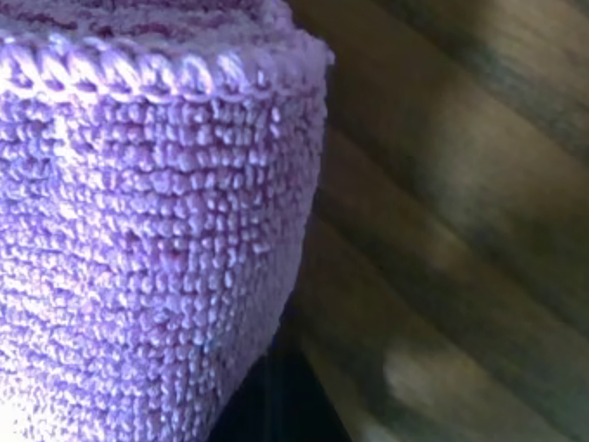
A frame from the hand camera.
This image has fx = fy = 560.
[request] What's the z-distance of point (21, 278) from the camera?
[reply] 84 millimeters or so.
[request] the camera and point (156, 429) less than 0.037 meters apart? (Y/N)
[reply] N
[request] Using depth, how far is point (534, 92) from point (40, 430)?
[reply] 92 millimeters
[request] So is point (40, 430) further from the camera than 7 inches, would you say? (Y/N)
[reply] N
